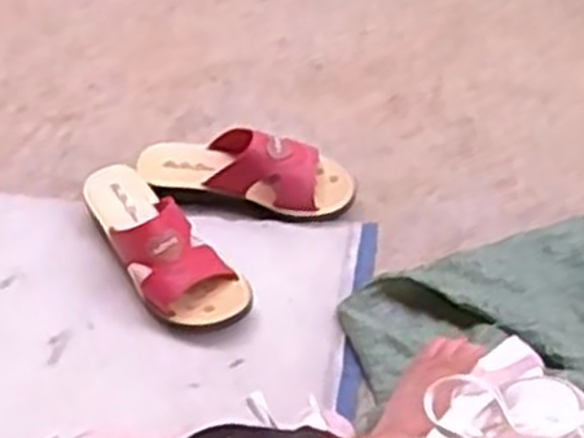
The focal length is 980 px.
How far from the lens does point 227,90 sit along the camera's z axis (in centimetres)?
114.7

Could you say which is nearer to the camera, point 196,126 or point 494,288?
point 494,288

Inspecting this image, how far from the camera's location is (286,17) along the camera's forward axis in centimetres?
123.1

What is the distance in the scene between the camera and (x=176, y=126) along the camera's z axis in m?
1.11

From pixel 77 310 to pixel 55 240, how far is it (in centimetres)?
10.0

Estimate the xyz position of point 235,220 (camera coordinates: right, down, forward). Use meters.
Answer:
(-0.060, 0.002, 1.016)

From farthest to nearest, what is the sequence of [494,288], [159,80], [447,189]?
[159,80]
[447,189]
[494,288]

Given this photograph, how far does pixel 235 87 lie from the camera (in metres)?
1.15

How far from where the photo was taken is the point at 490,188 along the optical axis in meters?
1.05

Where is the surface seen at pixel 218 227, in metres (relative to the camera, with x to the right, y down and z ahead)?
(-0.077, 0.009, 1.014)

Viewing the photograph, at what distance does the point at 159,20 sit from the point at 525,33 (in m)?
0.46

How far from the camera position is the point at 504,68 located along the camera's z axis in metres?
1.16

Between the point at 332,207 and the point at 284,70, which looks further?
the point at 284,70

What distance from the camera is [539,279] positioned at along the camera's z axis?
0.95 m

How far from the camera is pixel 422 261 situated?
99.9 cm

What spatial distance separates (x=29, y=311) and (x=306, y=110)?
1.273 feet

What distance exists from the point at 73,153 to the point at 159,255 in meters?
0.25

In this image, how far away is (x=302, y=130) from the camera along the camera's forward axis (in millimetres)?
1100

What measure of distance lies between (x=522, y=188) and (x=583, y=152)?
85mm

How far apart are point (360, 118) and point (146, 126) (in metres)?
0.24

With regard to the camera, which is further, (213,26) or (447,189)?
(213,26)

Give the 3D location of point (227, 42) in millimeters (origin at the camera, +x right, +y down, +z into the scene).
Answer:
(-80, -219, 1197)

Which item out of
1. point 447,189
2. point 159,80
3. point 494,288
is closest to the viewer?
point 494,288
